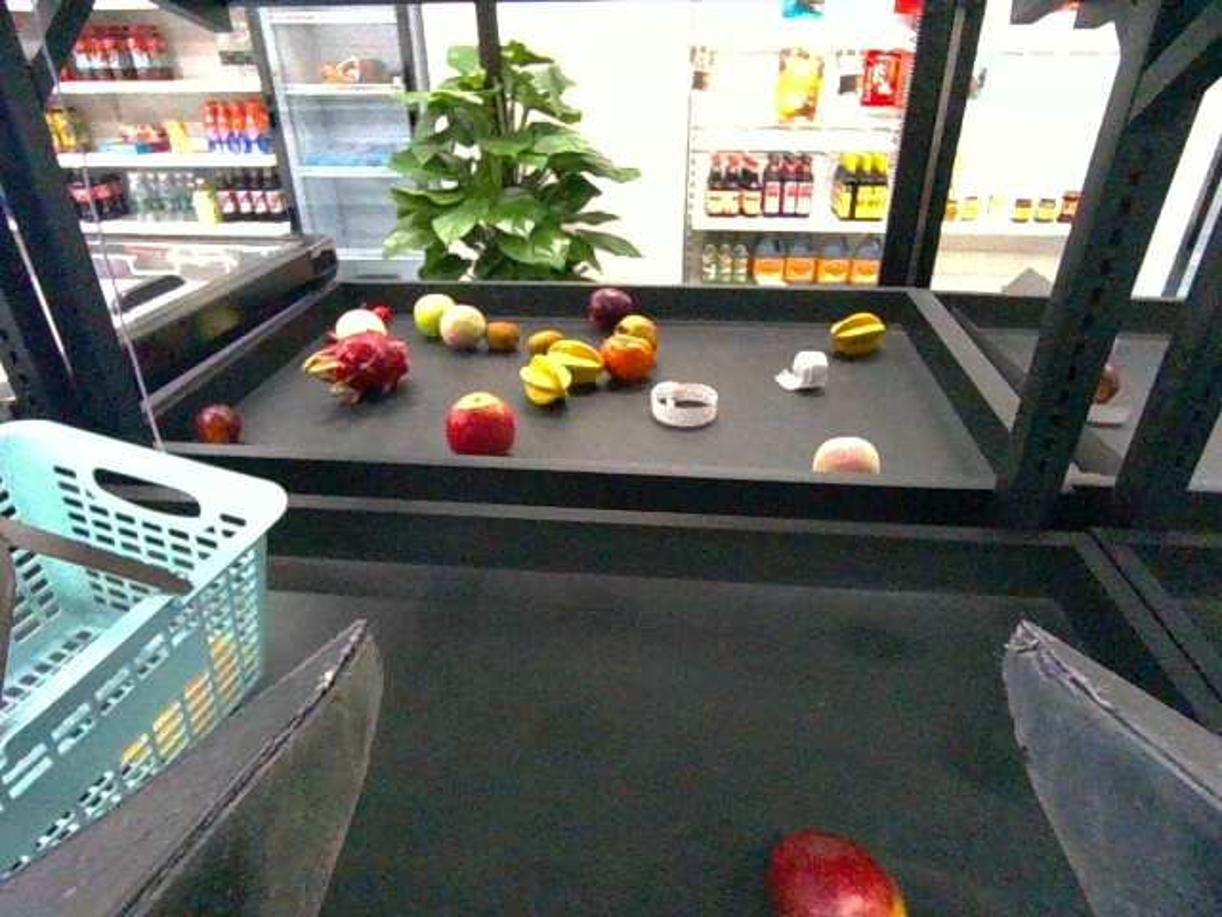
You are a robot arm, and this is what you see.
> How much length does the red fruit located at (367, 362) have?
About 5.3 in.
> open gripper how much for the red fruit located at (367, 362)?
About 3.6 in.
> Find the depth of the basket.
About 20.5 in.
